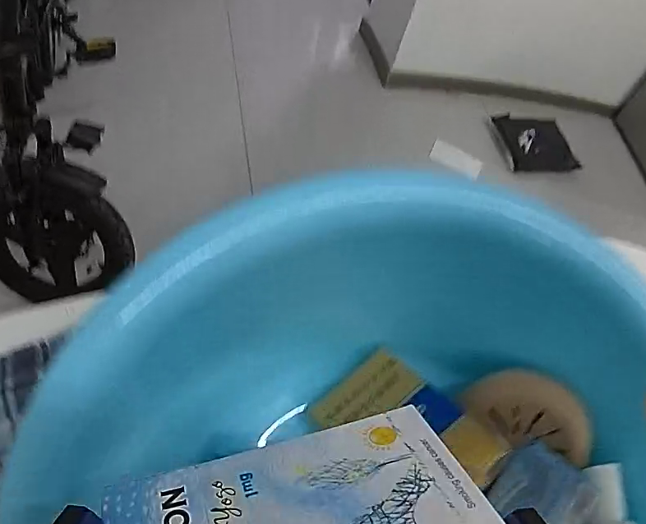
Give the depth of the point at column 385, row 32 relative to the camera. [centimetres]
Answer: 149.5 centimetres
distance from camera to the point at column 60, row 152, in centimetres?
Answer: 82.1 centimetres
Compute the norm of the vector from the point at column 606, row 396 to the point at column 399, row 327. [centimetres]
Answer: 10.9 centimetres
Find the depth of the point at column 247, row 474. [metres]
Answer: 0.112 metres
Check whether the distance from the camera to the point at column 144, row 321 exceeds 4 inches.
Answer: Yes
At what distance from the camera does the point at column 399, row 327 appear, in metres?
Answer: 0.229 metres
